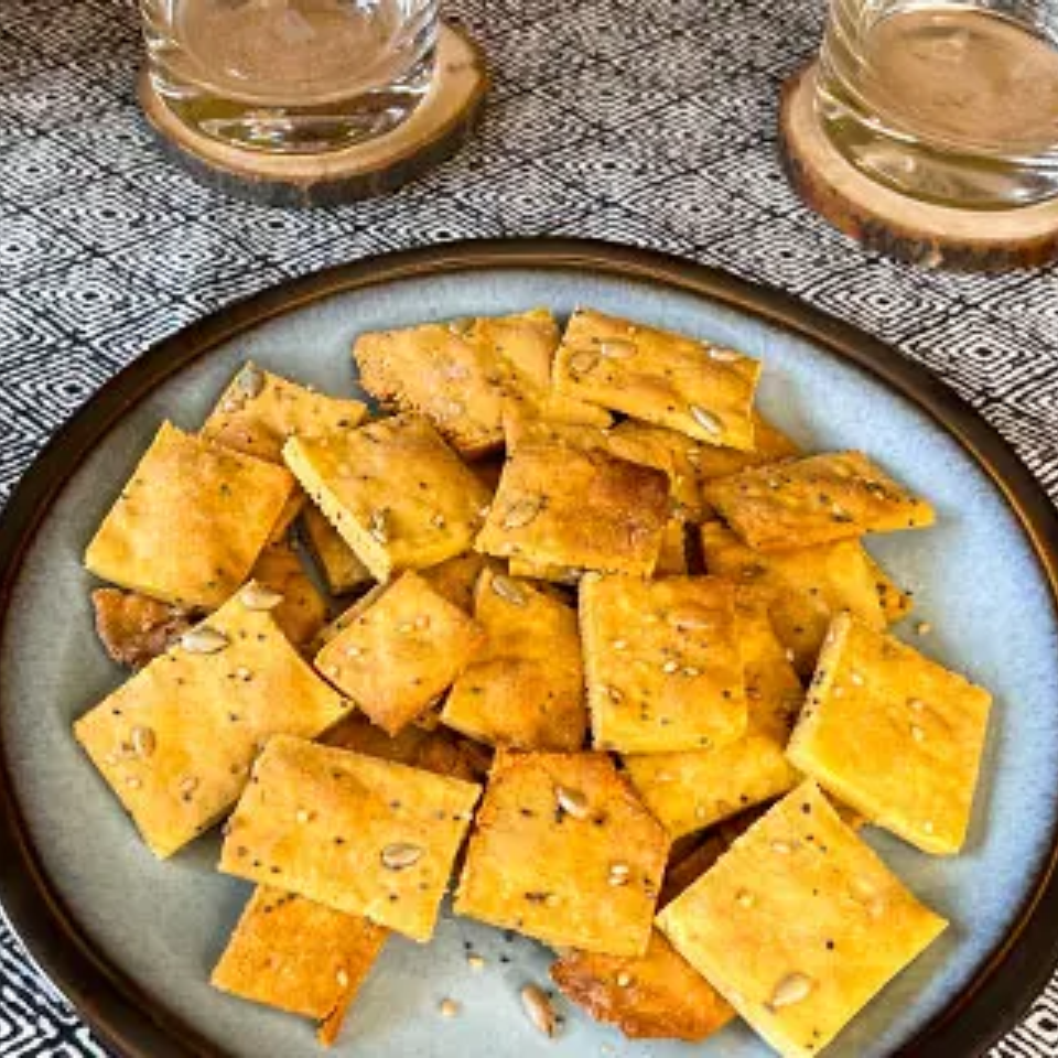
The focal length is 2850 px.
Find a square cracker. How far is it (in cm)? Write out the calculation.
Pixel: (203, 722)
Endpoints: (120, 798), (292, 646)
Apparent size = √((292 - 120)² + (798 - 646)²) = 230 px
Actual size ≈ 4.4 cm
Depth = focal length × actual size / apparent size = 2850 × 4.4 / 230 = 54.5 cm
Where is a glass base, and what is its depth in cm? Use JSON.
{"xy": [950, 163], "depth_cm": 70.3}
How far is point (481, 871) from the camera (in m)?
0.54
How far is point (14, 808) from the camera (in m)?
0.54
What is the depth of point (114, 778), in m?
0.55
